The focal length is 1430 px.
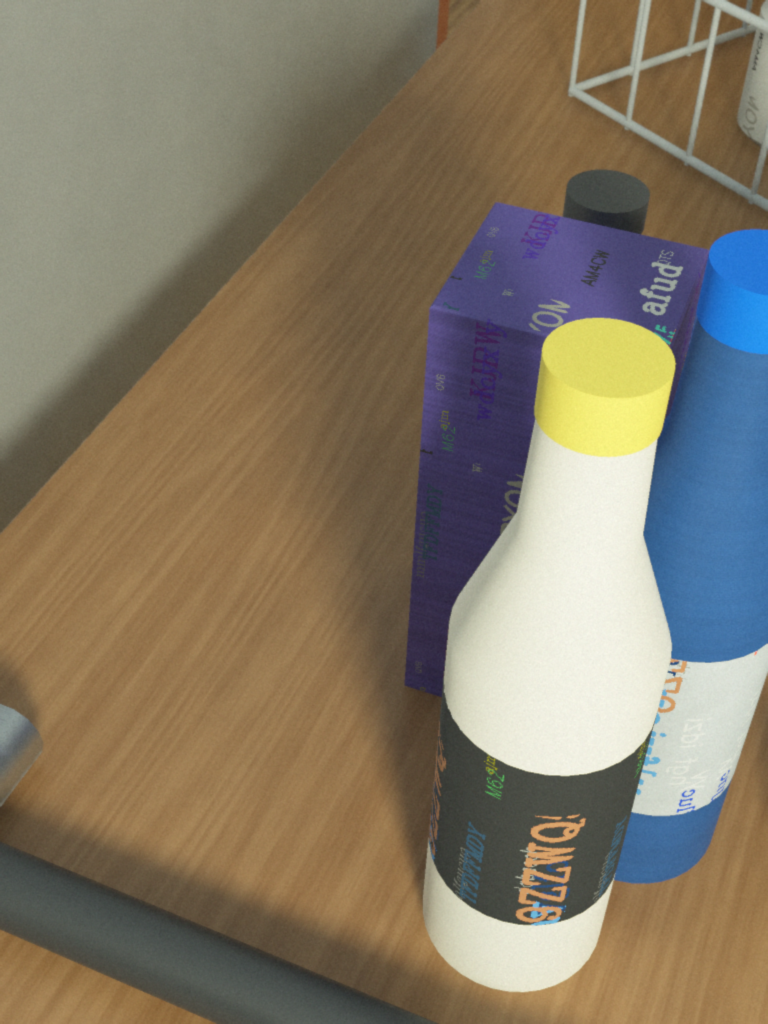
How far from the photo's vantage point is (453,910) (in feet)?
1.46

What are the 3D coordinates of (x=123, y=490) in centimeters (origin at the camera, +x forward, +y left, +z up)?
(62.6, 11.4, 0.9)

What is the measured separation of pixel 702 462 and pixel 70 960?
25.7 cm

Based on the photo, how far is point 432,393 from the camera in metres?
0.45

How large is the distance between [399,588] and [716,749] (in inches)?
7.04

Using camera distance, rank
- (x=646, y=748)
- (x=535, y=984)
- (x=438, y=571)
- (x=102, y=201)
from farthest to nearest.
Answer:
(x=102, y=201) → (x=438, y=571) → (x=535, y=984) → (x=646, y=748)

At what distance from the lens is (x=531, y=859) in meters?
0.41

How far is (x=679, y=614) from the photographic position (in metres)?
0.40

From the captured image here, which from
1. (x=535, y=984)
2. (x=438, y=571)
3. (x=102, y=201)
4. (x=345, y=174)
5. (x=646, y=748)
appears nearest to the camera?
(x=646, y=748)

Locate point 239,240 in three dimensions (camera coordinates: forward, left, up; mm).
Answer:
(944, 95, 179)

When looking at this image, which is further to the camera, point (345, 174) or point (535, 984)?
point (345, 174)

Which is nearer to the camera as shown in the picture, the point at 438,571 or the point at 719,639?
the point at 719,639

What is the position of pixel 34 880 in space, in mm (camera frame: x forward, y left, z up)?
(454, 111, -117)

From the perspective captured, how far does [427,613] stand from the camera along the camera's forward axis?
51.8 cm

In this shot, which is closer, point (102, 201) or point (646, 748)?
point (646, 748)

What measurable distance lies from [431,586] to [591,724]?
149mm

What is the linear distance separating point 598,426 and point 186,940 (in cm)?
22.2

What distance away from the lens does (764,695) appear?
55.3 centimetres

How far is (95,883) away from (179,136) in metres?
0.50

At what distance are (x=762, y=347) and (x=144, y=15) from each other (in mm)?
502

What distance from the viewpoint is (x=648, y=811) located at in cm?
46.2

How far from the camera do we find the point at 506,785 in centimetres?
38.9

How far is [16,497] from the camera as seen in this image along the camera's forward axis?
77.1 cm
